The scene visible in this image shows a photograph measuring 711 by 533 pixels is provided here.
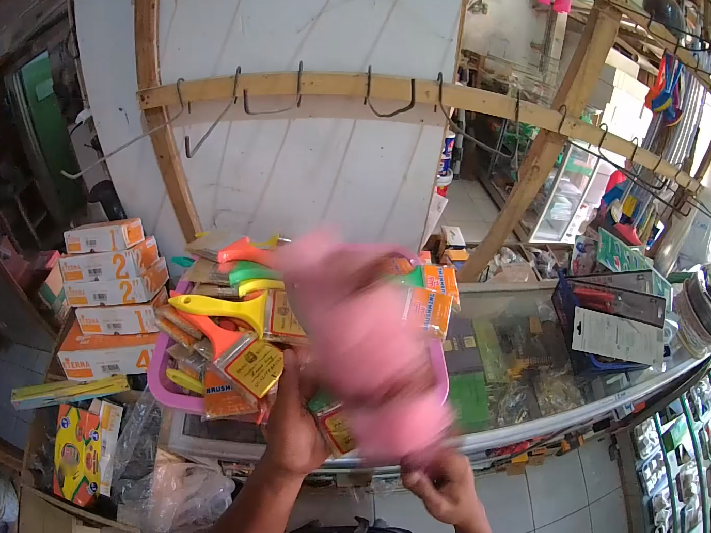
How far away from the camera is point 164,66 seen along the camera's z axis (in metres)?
0.390

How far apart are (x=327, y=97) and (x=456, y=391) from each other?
657 millimetres

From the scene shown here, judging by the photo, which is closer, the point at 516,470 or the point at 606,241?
the point at 606,241

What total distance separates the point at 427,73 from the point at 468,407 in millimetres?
689

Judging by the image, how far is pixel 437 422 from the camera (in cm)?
25.0

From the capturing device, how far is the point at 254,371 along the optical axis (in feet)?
1.095

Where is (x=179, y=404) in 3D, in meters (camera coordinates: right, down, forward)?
(-0.231, 0.183, 0.344)

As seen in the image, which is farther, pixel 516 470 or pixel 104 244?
pixel 516 470

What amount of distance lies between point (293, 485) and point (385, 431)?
116 millimetres

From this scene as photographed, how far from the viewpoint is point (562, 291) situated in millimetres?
633

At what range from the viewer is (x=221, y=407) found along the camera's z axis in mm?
313

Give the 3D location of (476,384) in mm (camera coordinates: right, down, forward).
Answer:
(290, 279, 680)

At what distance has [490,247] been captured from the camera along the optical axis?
0.708m

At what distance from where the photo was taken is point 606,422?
3.124 ft

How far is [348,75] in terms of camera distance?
41.1 cm

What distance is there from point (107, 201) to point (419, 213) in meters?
0.726

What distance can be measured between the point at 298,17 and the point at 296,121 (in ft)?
0.608

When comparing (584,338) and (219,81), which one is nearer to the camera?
(219,81)

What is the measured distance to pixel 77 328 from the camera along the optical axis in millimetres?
507

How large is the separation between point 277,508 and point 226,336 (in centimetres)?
21.4

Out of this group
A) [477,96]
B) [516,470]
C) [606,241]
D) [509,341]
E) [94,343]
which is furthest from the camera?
[516,470]

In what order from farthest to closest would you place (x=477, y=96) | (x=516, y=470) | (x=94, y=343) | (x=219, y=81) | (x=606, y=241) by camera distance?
(x=516, y=470) > (x=606, y=241) > (x=94, y=343) > (x=477, y=96) > (x=219, y=81)

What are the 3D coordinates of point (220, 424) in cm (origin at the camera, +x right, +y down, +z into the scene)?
(-22.5, 26.7, 45.2)
